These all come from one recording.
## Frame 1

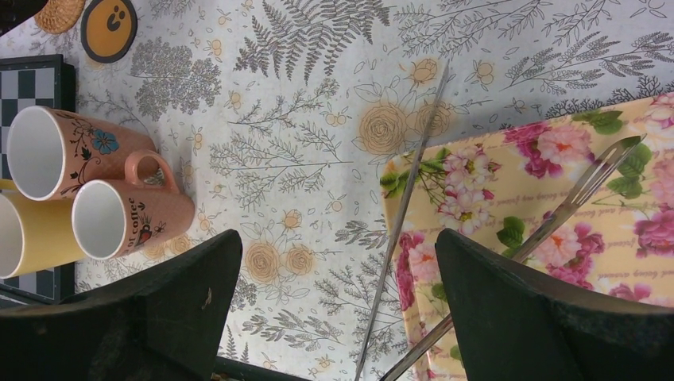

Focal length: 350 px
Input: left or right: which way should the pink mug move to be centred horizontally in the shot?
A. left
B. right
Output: B.
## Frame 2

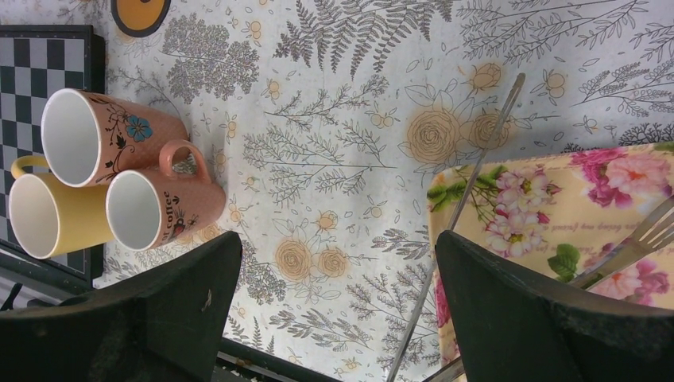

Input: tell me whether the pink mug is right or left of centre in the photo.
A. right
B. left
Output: B.
